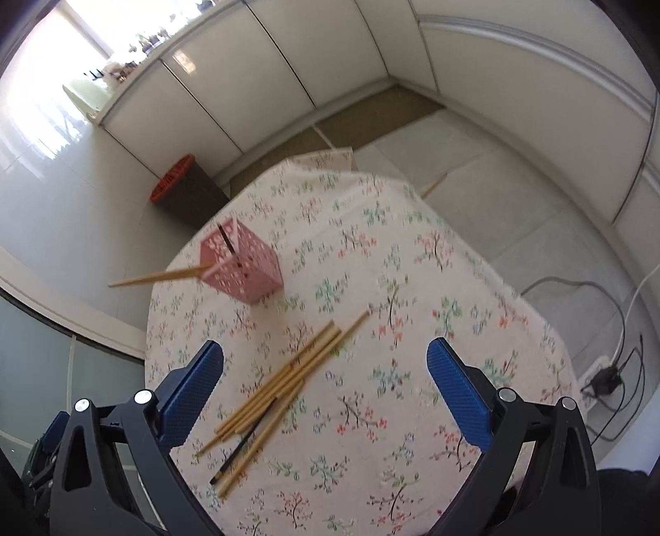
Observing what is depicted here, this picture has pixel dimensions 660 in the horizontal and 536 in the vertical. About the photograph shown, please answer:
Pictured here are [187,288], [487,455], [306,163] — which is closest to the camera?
[487,455]

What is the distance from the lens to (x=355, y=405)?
24.6 cm

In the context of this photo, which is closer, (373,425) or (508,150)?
(373,425)

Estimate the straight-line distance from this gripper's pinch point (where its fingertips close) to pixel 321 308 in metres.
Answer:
0.191

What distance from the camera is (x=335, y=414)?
0.818ft

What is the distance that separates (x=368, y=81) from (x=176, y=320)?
124.2 centimetres

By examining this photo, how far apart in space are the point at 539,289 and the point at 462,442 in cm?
42.4

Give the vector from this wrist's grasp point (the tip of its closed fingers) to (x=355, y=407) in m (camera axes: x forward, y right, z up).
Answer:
(0.115, 0.030, -0.108)

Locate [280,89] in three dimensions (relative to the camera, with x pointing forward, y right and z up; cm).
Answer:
(88.8, -20.0, 80.2)

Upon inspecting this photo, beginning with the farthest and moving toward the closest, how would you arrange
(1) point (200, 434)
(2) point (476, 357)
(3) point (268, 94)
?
(3) point (268, 94)
(1) point (200, 434)
(2) point (476, 357)

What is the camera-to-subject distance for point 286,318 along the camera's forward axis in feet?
1.105

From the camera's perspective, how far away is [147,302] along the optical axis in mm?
685

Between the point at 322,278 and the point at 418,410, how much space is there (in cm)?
20.4

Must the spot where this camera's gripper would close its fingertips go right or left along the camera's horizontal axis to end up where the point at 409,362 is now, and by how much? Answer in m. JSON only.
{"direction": "right", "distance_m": 0.085}

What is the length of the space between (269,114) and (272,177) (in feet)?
2.382

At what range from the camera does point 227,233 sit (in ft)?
1.093

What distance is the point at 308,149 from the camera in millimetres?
1006

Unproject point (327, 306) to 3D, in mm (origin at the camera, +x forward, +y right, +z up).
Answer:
(318, 1, -42)

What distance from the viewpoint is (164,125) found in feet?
2.669

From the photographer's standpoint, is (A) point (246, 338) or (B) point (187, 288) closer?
(A) point (246, 338)

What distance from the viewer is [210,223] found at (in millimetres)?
526

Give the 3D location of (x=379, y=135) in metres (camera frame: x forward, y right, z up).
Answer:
(0.854, 0.201, 0.522)

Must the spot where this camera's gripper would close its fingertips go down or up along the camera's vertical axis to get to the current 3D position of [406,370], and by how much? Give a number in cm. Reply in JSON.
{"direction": "down", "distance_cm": 6.5}

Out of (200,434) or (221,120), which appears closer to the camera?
(200,434)

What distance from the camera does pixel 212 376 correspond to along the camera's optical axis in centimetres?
9.4

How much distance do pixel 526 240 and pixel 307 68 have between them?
105.1 centimetres

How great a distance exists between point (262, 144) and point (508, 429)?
1.295 meters
